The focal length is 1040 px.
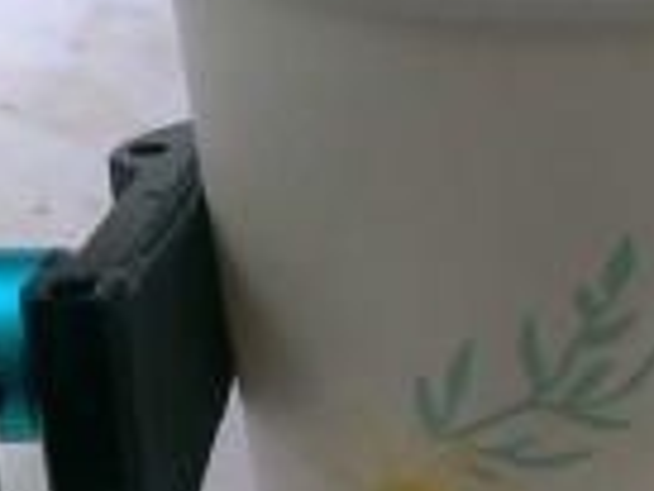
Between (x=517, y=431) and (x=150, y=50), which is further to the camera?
(x=150, y=50)

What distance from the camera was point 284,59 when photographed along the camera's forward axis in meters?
0.066

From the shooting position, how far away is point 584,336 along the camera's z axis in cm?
7.0

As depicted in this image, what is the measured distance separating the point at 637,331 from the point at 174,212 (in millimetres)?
39

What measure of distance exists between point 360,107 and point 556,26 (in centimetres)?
1.3

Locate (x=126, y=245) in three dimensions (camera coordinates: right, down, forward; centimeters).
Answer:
(-1.5, 0.0, 8.2)

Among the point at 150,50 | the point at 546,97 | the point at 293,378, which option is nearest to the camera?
the point at 546,97

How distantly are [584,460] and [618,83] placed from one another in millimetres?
30

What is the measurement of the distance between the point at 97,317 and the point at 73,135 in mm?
153

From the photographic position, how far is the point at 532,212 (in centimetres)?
6.5

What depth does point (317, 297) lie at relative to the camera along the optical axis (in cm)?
7.6

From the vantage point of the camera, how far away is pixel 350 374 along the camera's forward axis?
0.078m

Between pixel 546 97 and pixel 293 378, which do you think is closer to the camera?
pixel 546 97

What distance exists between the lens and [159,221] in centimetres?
8.5

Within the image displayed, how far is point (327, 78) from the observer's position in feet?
0.212

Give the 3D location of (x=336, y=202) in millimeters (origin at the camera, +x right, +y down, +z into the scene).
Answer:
(1, -3, 70)

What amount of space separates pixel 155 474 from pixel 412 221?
0.030 m

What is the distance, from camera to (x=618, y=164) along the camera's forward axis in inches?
2.49

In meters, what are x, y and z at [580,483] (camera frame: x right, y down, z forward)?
(0.019, 0.018, 0.077)

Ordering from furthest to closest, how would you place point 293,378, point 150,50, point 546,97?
point 150,50
point 293,378
point 546,97

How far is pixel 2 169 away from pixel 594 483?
0.168 m

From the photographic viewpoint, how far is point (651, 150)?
6.3 centimetres
